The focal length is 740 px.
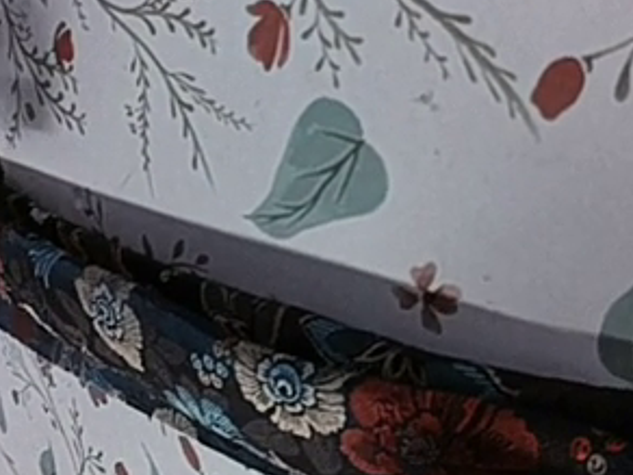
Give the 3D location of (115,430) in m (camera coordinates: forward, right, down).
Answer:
(0.205, -0.058, 0.056)

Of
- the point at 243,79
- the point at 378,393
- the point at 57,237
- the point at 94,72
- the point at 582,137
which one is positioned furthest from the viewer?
the point at 57,237

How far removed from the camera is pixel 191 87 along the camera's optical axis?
0.447 ft

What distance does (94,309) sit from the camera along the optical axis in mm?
155

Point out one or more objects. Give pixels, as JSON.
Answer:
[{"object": "tie", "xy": [451, 445]}]

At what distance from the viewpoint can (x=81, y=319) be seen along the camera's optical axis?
6.50 inches

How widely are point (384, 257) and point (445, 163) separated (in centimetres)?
2.0

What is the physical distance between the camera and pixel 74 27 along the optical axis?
16.5 centimetres

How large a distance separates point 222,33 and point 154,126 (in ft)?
0.100

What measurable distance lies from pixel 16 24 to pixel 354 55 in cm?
12.9

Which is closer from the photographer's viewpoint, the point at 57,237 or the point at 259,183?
the point at 259,183

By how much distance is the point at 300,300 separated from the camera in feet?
0.421

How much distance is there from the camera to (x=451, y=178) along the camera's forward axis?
9.9 cm

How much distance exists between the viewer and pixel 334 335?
12.0cm

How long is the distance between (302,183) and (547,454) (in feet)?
0.188

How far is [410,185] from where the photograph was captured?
104 mm

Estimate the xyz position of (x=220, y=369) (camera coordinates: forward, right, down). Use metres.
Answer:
(0.126, -0.017, 0.023)

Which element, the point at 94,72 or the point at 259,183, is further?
the point at 94,72
